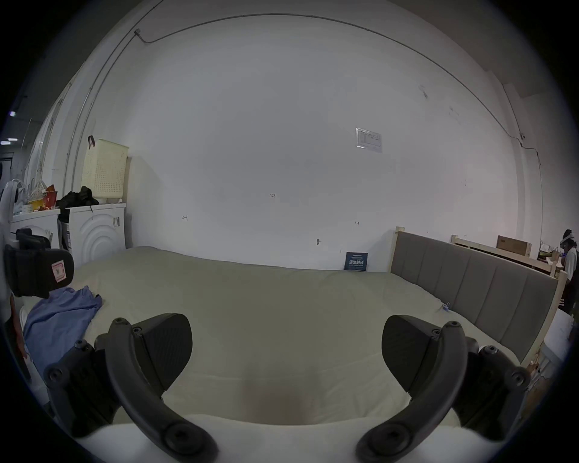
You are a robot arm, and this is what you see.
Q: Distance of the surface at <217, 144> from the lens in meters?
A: 1.048 meters
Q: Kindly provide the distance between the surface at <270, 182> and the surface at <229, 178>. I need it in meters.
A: 0.283 meters
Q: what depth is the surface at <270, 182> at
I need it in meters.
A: 1.100 meters
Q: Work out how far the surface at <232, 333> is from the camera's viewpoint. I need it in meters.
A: 0.436 meters
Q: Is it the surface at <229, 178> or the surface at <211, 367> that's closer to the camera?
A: the surface at <211, 367>
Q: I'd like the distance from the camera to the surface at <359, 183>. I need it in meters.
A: 1.121 meters
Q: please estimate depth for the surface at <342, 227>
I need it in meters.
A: 1.158 meters
